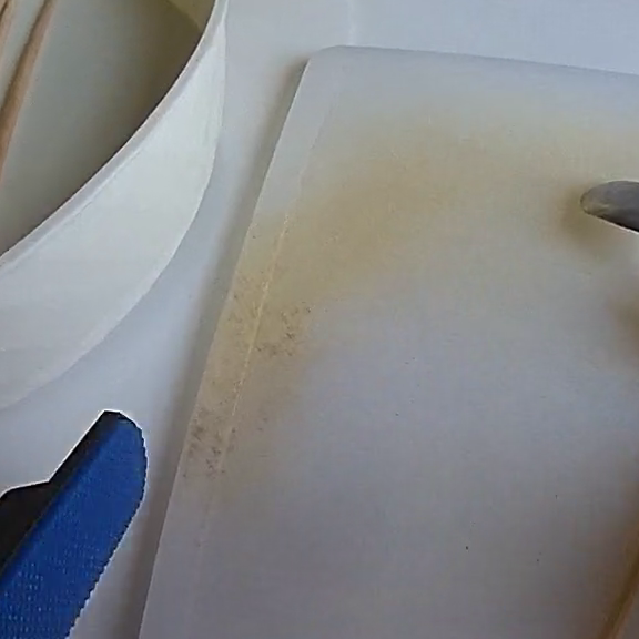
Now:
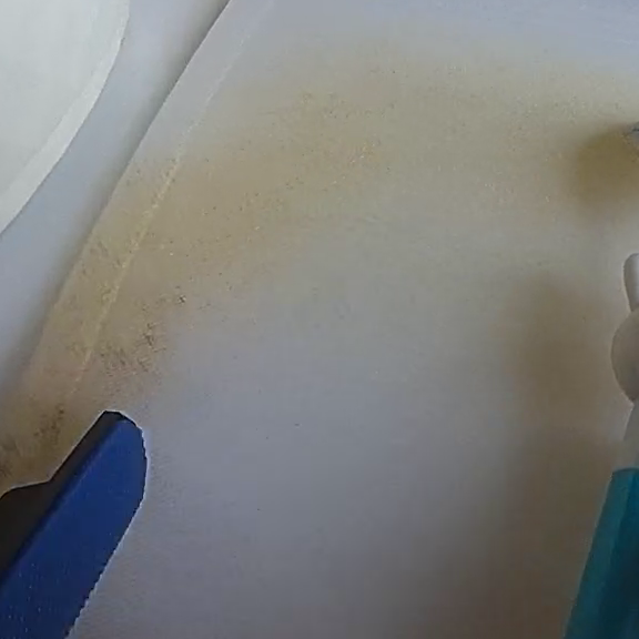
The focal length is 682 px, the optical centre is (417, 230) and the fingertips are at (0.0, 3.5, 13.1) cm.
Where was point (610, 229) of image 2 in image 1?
[604, 260]
